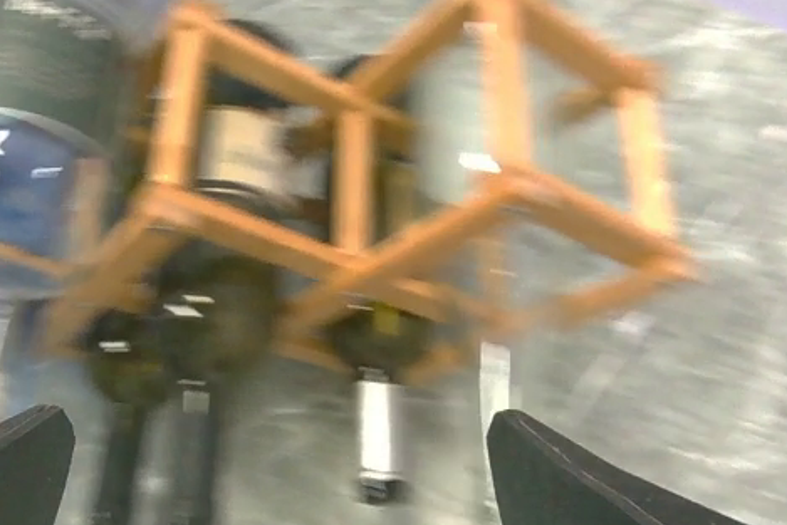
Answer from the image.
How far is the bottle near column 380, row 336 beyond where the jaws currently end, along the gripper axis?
19.3 cm
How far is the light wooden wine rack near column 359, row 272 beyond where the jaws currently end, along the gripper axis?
16.9 cm
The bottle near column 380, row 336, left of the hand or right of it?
right
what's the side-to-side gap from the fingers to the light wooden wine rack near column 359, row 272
3.3 cm right
